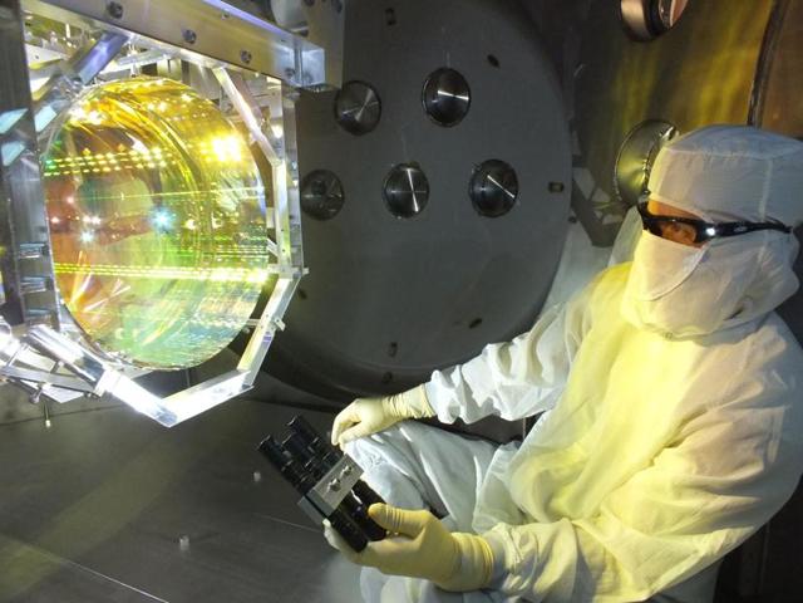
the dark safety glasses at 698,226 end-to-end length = 16.0 cm
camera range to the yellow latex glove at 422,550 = 97.0 cm
